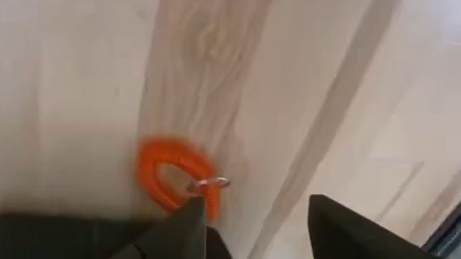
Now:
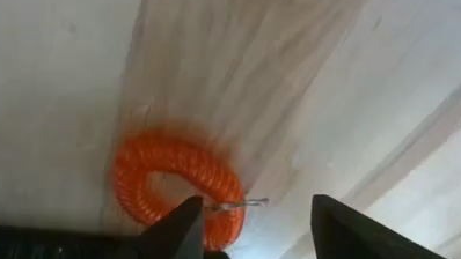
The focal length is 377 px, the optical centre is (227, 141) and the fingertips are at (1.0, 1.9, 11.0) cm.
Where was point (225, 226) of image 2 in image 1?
[208, 197]
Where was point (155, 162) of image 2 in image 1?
[160, 157]
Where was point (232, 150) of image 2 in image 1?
[205, 148]
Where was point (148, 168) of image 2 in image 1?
[156, 162]
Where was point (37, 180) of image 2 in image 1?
[92, 179]
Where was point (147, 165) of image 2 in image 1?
[156, 160]
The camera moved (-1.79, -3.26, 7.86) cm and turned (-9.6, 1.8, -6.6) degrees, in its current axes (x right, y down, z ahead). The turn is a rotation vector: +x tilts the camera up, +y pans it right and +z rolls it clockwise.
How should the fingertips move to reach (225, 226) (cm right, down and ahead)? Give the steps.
In image 1: (208, 197)
Lens distortion: small
With the camera's turn undone = (208, 197) rotated by (9.6, -1.8, 6.6) degrees = (194, 130)
Shift in y = 130 - 226 = -96 px
Pixels from centre = 130 - 141 = -11 px
Depth = (focal length * move down - pixels from centre * move ahead) / shift = (377 * (-3.26) - (-11) * 7.86) / (-96) = (-1229.02 - (-86.46)) / (-96) = -1142.56 / (-96) = 11.9 cm
Right of the camera = (x - centre x) * depth / focal length = (225 - 227) * 11.9 / 377 = -0.1 cm
Down from the camera = (y - centre y) * depth / focal length = (226 - 141) * 11.9 / 377 = 2.7 cm
From the fingertips = (right, down, depth) - fingertips = (-0.1, 2.7, 11.9) - (1.0, 1.9, 11.0) = (-1.1, 0.8, 0.9) cm
Between the fingers? maybe
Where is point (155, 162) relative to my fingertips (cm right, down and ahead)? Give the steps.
In image 1: (160, 157)
Lens distortion: small
With the camera's turn undone = (160, 157) rotated by (9.6, -1.8, 6.6) degrees = (149, 85)
Shift in y = 85 - 162 = -77 px
Pixels from centre = 85 - 141 = -56 px
Depth = (focal length * move down - pixels from centre * move ahead) / shift = (377 * (-3.26) - (-56) * 7.86) / (-77) = (-1229.02 - (-440.16)) / (-77) = -788.86 / (-77) = 10.2 cm
Right of the camera = (x - centre x) * depth / focal length = (155 - 227) * 10.2 / 377 = -1.9 cm
Down from the camera = (y - centre y) * depth / focal length = (162 - 141) * 10.2 / 377 = 0.6 cm
From the fingertips = (right, down, depth) - fingertips = (-1.9, 0.6, 10.2) - (1.0, 1.9, 11.0) = (-2.9, -1.3, -0.8) cm
Between the fingers? maybe
